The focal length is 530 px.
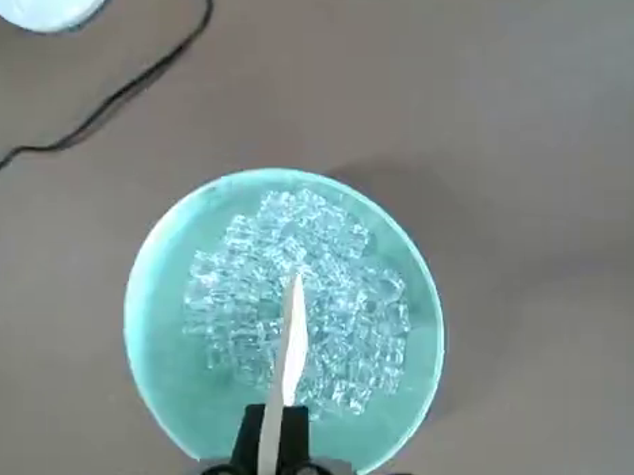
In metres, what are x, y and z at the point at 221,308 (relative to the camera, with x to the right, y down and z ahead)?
(-0.068, 0.051, 0.376)

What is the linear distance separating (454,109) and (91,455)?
41.9cm

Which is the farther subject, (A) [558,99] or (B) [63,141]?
(B) [63,141]

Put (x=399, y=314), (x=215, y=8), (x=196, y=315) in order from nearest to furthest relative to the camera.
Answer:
(x=399, y=314)
(x=196, y=315)
(x=215, y=8)

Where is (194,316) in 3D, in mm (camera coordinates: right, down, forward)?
(-87, 57, 371)

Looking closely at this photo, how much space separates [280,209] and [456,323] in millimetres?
156

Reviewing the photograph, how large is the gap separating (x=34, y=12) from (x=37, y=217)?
166 mm

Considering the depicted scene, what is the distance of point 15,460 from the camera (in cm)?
47.4

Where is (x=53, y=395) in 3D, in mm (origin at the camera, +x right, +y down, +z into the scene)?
(-234, 140, 459)

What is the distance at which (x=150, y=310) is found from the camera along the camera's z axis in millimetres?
342

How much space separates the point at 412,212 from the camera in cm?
38.7

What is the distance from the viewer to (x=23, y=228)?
45.1 cm

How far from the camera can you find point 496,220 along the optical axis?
376mm

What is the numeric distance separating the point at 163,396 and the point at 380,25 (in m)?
0.298

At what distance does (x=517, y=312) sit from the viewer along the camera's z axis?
1.243 feet

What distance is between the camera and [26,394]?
0.464 metres

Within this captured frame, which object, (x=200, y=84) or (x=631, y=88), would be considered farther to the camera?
(x=200, y=84)

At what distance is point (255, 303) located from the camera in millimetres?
376

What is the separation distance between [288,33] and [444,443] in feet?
1.086

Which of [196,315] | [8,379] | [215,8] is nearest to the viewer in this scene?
[196,315]

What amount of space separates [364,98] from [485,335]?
0.195 m

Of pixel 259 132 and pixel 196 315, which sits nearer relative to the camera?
pixel 196 315

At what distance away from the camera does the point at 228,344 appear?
0.379 meters
